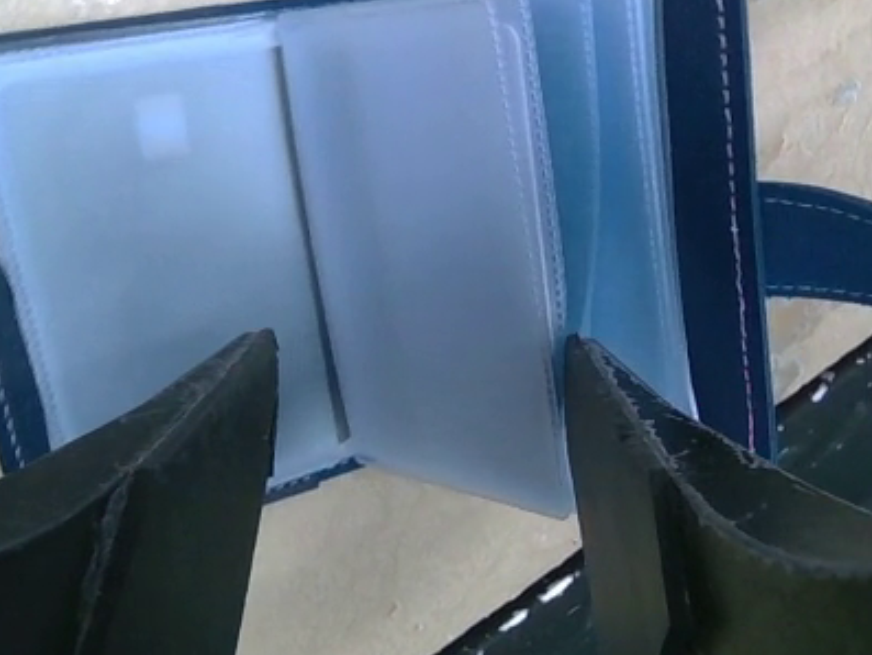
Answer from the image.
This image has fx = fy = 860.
Check whether the open card holder @ x=721, y=161 sits less than 30 millimeters away from the jaw tips. Return a boolean.
False
